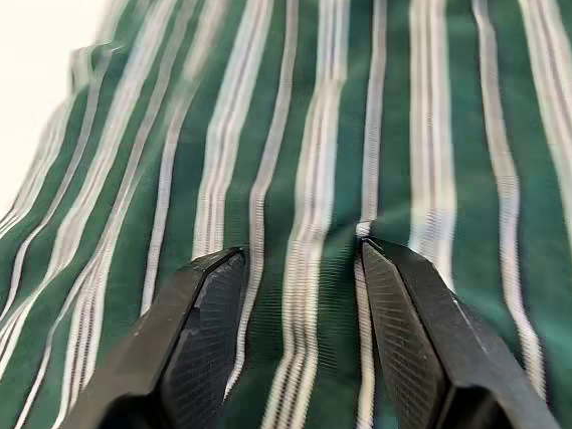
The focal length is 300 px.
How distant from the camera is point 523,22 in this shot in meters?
0.110

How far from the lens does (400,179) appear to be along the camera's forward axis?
10.0 cm

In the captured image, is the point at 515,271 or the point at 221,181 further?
the point at 221,181

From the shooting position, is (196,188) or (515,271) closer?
(515,271)

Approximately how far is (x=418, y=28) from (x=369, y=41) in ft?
0.059

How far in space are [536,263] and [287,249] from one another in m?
0.069

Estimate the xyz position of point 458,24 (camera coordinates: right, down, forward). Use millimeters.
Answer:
(62, -68, 115)

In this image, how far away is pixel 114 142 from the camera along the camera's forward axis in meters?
0.162

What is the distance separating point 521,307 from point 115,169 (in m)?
0.163

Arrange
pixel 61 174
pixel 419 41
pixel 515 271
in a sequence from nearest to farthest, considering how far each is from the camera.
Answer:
1. pixel 515 271
2. pixel 419 41
3. pixel 61 174

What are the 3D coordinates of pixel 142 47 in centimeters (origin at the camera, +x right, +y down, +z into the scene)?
(-8.4, -9.7, 18.5)

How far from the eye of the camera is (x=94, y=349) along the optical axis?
0.335 feet

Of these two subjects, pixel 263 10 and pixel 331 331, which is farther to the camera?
pixel 263 10

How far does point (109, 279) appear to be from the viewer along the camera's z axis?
0.111 metres

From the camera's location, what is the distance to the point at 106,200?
13.6 centimetres

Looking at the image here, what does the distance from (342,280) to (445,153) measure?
0.170 feet

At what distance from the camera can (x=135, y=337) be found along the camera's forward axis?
0.182ft

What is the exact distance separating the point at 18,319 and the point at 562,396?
17.7 centimetres

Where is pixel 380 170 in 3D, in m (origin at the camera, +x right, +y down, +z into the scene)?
(0.031, -0.014, 0.103)

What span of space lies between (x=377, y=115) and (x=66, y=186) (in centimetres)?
14.9

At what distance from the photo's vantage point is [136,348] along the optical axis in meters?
0.054

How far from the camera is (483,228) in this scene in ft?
0.285

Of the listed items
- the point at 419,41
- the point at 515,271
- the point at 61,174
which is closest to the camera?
the point at 515,271
